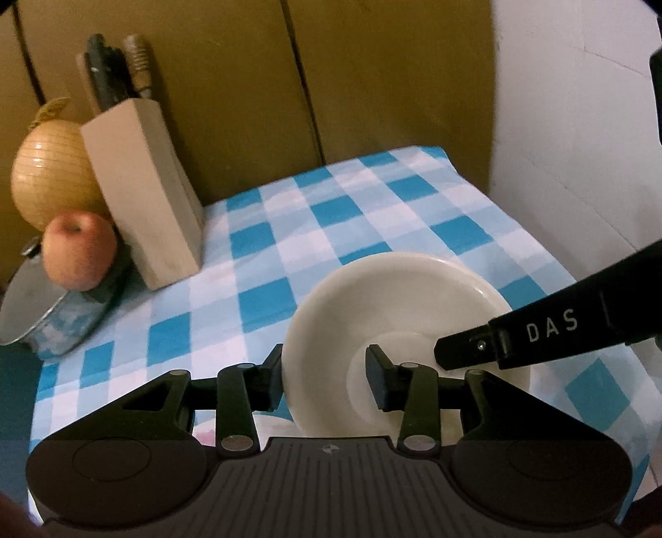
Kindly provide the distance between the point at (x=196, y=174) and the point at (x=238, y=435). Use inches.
17.9in
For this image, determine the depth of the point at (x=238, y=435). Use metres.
0.064m
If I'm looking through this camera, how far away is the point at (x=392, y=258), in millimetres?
164mm
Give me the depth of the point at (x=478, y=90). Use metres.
0.452m
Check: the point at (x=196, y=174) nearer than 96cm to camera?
yes
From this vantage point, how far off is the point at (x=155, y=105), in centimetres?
30.1cm
